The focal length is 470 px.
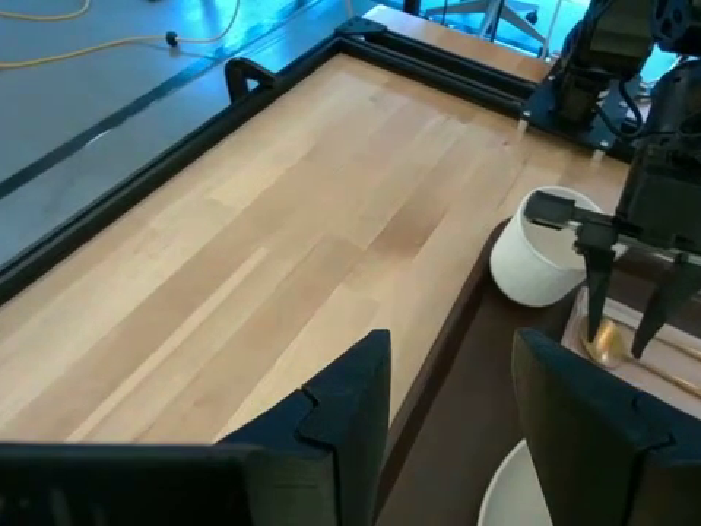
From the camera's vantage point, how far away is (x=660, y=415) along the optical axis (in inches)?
2.39

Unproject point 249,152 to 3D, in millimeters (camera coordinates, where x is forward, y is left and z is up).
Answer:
(593, 122, 135)

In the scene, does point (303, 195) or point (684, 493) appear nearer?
point (684, 493)

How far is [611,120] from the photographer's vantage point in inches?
23.31

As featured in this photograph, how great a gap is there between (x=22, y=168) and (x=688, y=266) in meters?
2.16

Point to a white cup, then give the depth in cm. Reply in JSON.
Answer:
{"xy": [538, 263], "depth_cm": 38.8}

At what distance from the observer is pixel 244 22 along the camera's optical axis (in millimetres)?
2621

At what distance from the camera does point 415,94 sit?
67.9cm

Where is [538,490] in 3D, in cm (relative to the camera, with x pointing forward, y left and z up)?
(33.9, -14.0, -17.0)

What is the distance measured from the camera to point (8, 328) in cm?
44.1

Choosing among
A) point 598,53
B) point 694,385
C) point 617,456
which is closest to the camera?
point 617,456

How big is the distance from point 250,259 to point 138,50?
236.9 cm

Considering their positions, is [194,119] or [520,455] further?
[194,119]

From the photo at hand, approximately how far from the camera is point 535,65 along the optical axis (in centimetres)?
71.0

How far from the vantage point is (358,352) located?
90 mm

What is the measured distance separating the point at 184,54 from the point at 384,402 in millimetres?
2663

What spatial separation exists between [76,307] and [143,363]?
92mm

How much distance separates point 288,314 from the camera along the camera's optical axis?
0.45 meters
